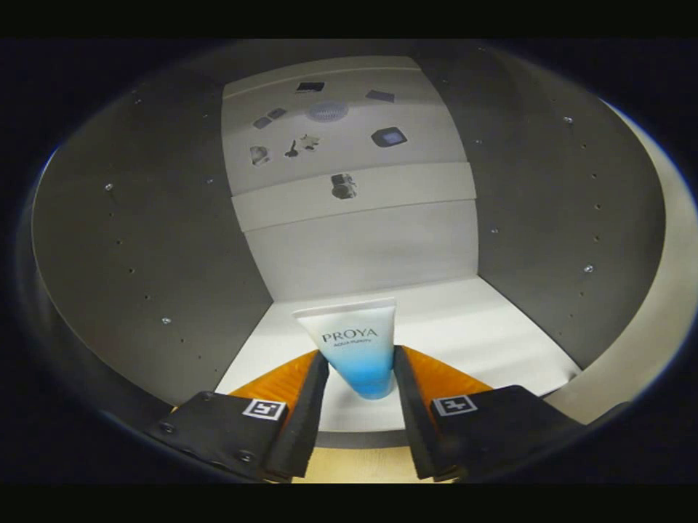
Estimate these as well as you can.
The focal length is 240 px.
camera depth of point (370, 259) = 40.1 cm
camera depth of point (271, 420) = 6.0 cm
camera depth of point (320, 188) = 36.2 cm
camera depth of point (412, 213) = 36.5 cm
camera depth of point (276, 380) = 9.9 cm
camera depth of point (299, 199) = 36.9 cm
